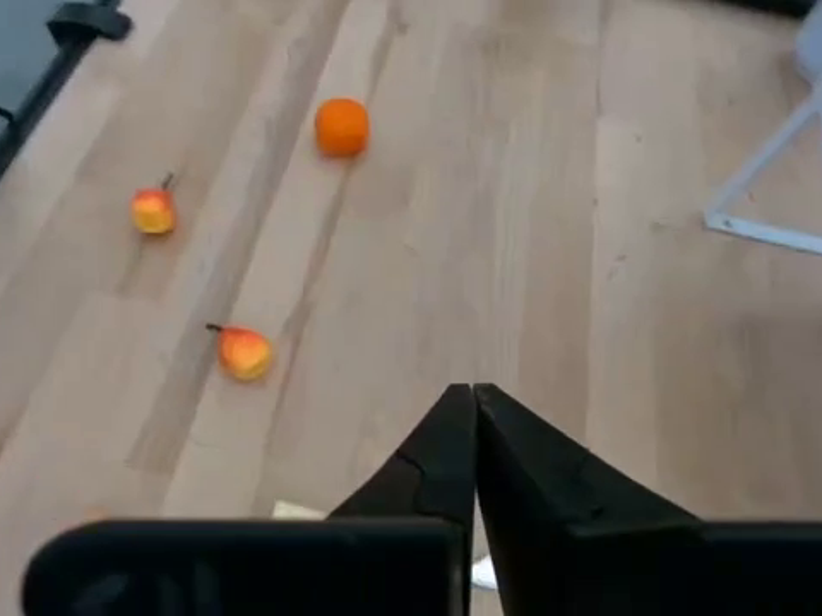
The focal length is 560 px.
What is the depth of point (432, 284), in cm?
38.1
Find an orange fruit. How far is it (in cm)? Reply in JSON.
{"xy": [341, 125], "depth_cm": 40.2}
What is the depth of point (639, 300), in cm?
39.6
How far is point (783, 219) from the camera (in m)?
0.447
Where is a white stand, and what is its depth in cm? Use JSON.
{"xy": [761, 231], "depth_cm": 43.7}
